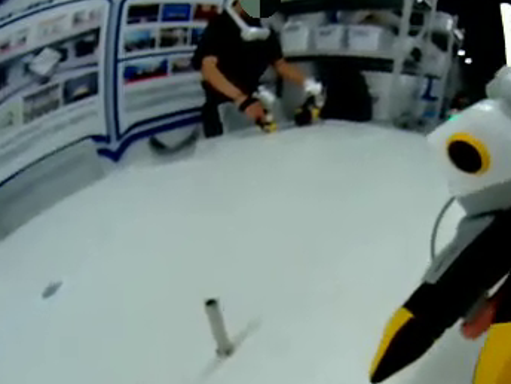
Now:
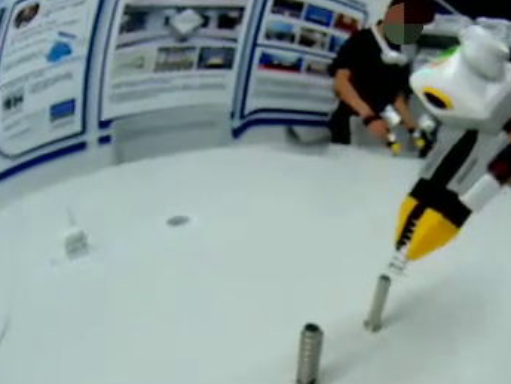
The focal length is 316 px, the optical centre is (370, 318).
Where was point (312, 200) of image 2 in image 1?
[173, 215]
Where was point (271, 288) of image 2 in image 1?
[129, 338]
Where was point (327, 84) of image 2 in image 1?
[195, 77]
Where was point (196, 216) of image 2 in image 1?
[68, 278]
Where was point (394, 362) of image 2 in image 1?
out of view
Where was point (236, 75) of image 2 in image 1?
[104, 97]
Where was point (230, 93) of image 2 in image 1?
[102, 117]
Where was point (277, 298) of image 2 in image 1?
[135, 349]
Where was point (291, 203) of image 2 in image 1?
[152, 227]
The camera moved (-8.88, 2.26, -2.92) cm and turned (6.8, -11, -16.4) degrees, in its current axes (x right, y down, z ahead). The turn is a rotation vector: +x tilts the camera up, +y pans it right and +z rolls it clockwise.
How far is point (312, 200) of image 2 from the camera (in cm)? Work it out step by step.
Same point in image 1: (173, 215)
Lens distortion: too large to triangulate
Estimated depth ≈ 56.9 cm
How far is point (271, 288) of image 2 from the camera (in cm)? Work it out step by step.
Same point in image 1: (129, 338)
Lens distortion: too large to triangulate
Estimated depth ≈ 32.8 cm
